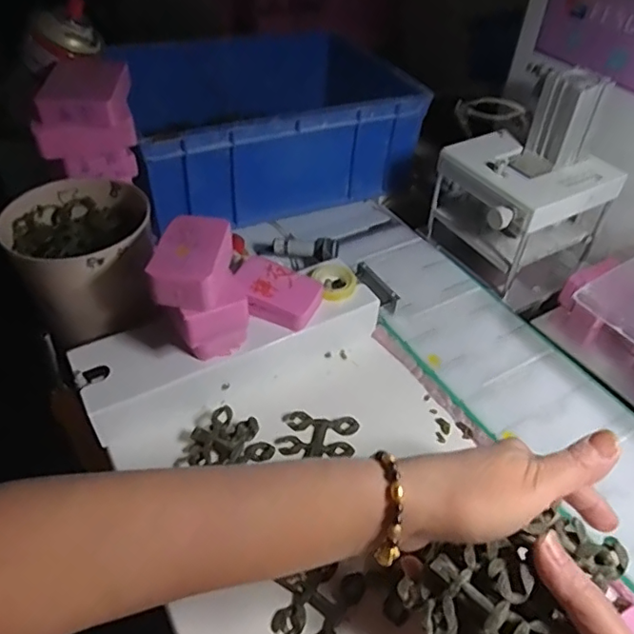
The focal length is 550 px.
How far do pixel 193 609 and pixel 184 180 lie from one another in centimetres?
38.4

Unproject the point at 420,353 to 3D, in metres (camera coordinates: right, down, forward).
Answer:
(0.093, 0.033, 0.499)

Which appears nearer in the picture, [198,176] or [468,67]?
[198,176]

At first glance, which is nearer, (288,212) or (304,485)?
(304,485)

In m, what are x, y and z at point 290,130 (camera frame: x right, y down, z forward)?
(-0.027, -0.191, 0.567)

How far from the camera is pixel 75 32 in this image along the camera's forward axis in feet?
1.587

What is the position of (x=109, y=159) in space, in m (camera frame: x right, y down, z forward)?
(-0.180, -0.137, 0.480)

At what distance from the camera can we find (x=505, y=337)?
0.509 metres

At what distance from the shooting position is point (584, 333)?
0.544m

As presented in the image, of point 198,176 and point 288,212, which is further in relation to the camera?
point 288,212

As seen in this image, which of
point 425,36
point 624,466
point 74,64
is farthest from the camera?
point 425,36

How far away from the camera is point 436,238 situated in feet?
2.055

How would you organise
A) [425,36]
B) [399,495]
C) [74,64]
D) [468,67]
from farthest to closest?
[425,36]
[468,67]
[74,64]
[399,495]

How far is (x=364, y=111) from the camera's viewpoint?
59.4cm

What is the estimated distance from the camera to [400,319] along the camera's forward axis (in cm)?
52.6

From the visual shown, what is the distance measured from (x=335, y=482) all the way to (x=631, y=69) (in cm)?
49.3

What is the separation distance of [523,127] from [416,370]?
27.7cm

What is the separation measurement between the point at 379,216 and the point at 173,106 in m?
0.311

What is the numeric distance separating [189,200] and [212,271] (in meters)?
0.226

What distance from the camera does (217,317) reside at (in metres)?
0.399

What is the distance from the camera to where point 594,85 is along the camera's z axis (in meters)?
0.493

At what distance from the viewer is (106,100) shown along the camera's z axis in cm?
43.3

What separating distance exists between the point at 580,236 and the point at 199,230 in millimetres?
401
